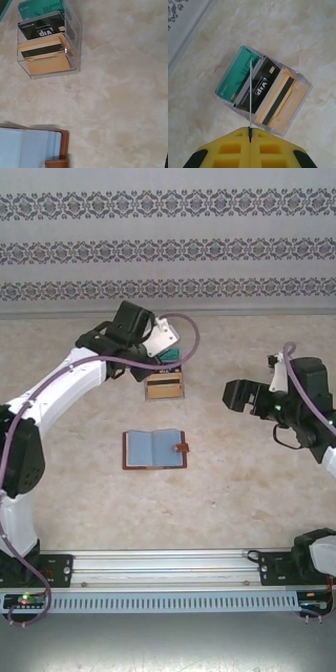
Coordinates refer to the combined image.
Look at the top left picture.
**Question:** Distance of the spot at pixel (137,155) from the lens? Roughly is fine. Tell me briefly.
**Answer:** The distance from the camera to the spot at pixel (137,155) is 28 cm.

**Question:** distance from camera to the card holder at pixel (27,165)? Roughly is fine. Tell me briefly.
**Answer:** The card holder at pixel (27,165) is at a depth of 33 cm.

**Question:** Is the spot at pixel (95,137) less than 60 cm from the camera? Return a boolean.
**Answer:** True

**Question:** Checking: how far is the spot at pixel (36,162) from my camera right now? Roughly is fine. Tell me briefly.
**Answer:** The camera is separated from the spot at pixel (36,162) by 32 cm.

